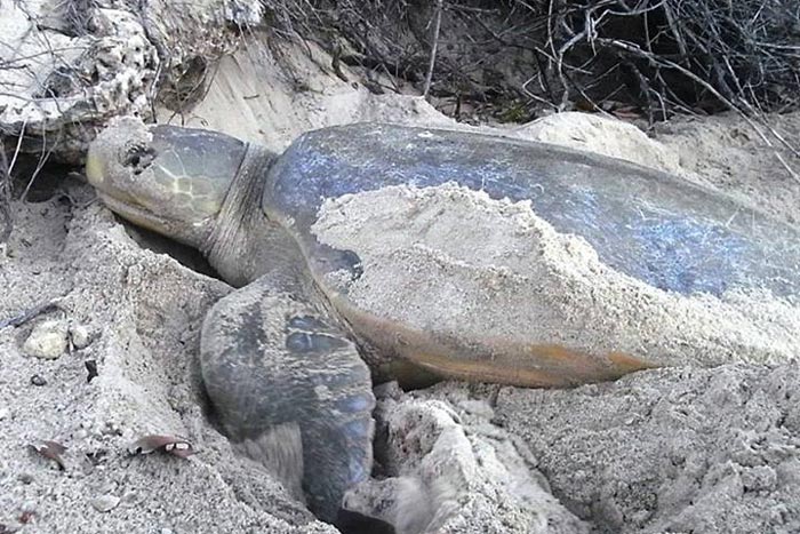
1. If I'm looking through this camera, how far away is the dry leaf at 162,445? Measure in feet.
5.3 ft
